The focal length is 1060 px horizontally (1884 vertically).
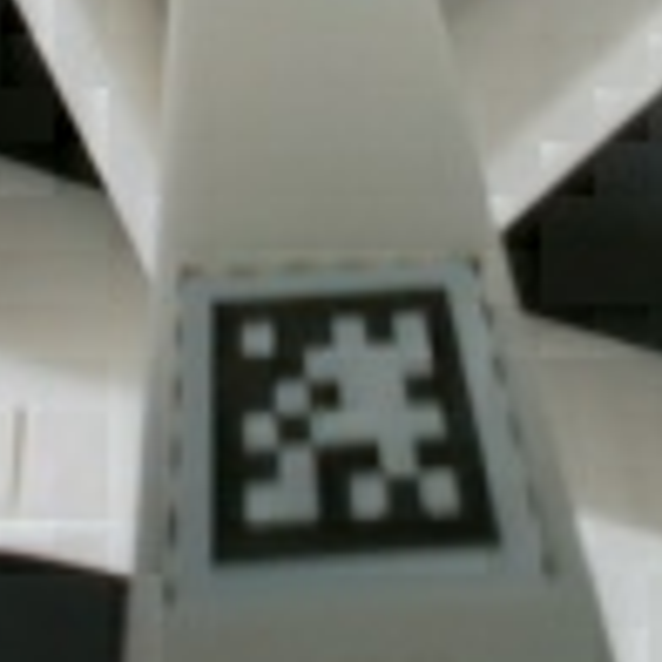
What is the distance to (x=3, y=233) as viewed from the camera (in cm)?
16.9

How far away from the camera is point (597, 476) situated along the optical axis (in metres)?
0.178

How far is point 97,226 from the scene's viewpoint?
17.5 cm

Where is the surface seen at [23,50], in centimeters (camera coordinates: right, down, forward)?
(-5.0, -2.6, 17.2)

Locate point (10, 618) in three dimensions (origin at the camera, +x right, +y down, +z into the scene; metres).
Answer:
(-0.064, 0.032, 0.210)

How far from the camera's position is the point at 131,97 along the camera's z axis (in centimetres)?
15.0

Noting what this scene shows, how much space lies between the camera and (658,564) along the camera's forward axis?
0.585ft

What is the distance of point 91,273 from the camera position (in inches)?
6.66

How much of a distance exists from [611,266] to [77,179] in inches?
3.73

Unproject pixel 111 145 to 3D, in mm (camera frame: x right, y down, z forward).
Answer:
(-31, -15, 149)

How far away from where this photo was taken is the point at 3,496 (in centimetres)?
16.3

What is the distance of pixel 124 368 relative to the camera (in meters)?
0.162

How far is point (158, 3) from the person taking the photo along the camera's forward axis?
16.7 centimetres
